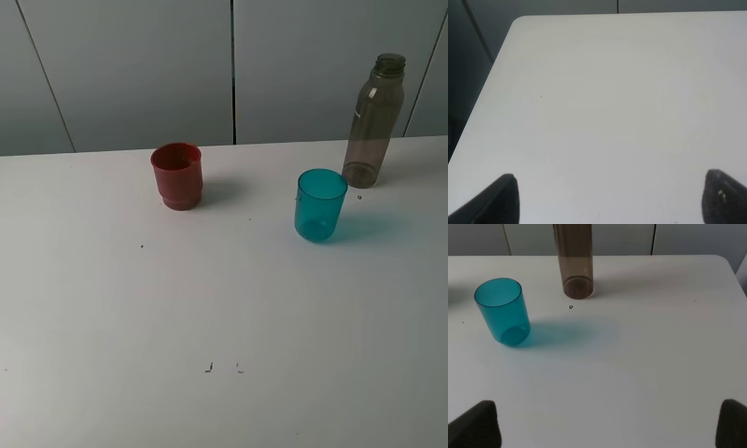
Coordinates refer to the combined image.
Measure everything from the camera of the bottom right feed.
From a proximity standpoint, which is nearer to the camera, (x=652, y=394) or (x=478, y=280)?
(x=652, y=394)

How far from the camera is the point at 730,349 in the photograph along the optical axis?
1.584ft

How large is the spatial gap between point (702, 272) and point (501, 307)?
44.1cm

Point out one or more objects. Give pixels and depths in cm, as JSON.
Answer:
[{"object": "teal cup", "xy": [502, 310], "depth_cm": 42.1}]

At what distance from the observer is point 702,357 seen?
0.470 metres

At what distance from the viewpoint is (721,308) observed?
55.2cm

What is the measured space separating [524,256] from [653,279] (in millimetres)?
306

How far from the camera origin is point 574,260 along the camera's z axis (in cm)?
50.0

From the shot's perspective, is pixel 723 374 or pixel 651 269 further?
pixel 651 269

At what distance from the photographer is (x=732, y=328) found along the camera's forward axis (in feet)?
1.691

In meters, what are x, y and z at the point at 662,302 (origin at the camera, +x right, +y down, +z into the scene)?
(0.126, -0.066, 0.562)

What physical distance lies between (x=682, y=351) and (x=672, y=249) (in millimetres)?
384

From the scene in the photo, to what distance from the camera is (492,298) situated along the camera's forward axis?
1.552 feet

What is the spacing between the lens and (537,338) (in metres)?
0.495

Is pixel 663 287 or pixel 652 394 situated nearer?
pixel 652 394

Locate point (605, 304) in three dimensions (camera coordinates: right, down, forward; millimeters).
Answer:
(13, -64, 558)

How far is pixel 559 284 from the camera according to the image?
1.966ft

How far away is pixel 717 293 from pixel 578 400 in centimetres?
36.7
